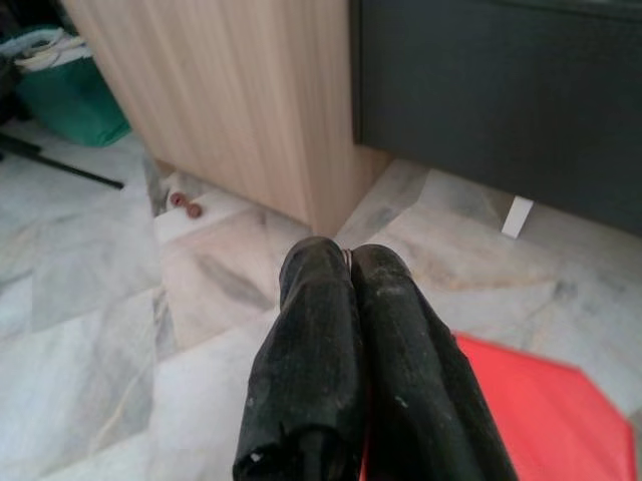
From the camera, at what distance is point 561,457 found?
11.83 inches

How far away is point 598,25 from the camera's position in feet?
1.619

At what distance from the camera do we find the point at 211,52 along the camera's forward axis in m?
0.668

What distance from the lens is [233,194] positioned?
110.2 centimetres

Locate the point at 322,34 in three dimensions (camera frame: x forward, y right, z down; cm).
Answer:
(63.4, 0.2, -31.7)

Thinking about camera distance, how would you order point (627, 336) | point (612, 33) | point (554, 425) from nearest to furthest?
point (554, 425) → point (612, 33) → point (627, 336)

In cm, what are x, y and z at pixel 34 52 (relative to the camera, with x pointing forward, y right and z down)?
(124.6, -89.1, -56.6)

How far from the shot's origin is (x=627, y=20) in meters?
0.476

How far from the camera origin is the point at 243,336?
0.852 meters

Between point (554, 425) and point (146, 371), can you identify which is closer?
point (554, 425)

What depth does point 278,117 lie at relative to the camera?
2.268ft

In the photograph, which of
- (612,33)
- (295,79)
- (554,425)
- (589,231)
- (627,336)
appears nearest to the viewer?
(554,425)

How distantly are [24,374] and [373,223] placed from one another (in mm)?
843

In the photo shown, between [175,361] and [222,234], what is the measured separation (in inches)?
12.93

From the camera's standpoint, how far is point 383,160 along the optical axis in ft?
3.474

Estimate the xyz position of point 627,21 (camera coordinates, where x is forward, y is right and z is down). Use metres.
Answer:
(0.477, 0.363, -0.253)

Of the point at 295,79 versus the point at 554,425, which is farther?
the point at 295,79

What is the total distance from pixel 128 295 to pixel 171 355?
202mm

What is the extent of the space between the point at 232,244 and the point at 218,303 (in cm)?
16.3

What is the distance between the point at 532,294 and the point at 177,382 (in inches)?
29.95

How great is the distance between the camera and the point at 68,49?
1.203m

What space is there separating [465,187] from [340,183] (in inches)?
14.32

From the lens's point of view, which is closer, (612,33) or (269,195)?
(612,33)
